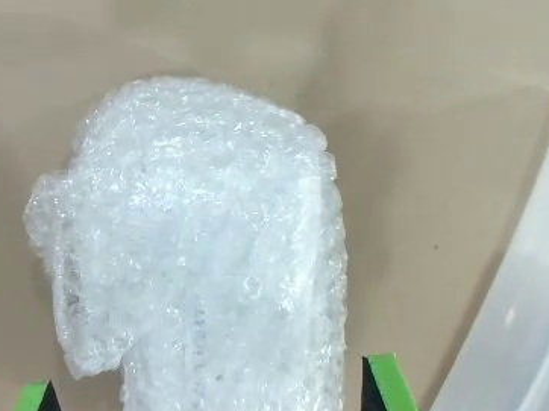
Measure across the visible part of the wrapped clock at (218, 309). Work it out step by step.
Physical size ≈ 8.3 cm
Opposite edges: (53, 309), (346, 309)
Apparent size = 346 − 53 = 293 px
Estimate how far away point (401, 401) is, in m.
0.11
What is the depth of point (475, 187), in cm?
23.3
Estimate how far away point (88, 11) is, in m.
0.19
